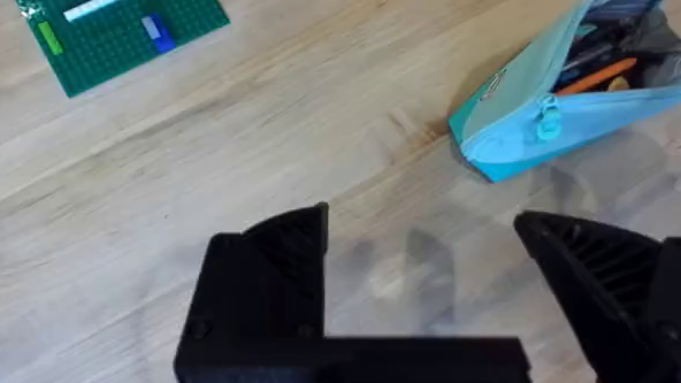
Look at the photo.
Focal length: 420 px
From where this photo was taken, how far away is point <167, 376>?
33.4 cm
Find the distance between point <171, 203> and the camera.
36.1 cm
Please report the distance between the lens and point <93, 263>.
34.4 cm
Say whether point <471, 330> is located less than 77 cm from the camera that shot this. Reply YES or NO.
YES
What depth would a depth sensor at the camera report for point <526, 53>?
36.6 cm
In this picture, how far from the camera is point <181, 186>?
36.5 cm
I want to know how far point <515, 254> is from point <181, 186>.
30.9 cm
